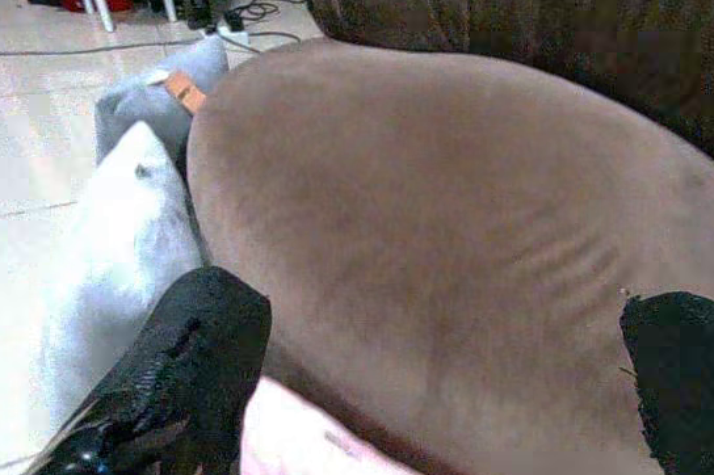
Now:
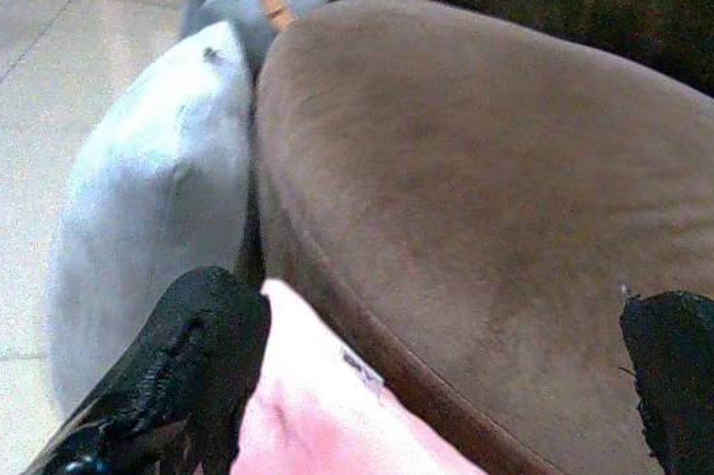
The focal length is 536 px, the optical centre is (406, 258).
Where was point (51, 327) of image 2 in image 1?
hidden
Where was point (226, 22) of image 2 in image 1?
[143, 122]
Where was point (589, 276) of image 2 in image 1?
[495, 327]
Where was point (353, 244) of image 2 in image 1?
[311, 339]
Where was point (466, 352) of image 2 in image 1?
[415, 411]
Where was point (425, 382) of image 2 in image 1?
[391, 438]
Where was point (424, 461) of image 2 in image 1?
out of view
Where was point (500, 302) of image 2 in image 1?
[433, 366]
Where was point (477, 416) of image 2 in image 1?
[433, 456]
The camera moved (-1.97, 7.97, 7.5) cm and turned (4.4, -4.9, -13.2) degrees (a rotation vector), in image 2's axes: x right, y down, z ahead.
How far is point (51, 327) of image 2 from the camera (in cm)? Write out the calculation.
In image 1: hidden, so can't triangulate
Depth ~ 45.4 cm
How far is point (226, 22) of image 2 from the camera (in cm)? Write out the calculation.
In image 1: (143, 122)
Lens distortion: small
Without the rotation = (143, 122) rotated by (-4.4, 4.9, 13.2) degrees = (233, 121)
Parallax in y = 121 - 22 = 99 px
Pixels from centre = 121 - 258 = -137 px
Depth = (focal length * move down - pixels from centre * move ahead) / parallax = (536 * 7.97 - (-137) * 7.5) / 99 = (4271.92 - (-1027.5)) / 99 = 5299.42 / 99 = 53.5 cm
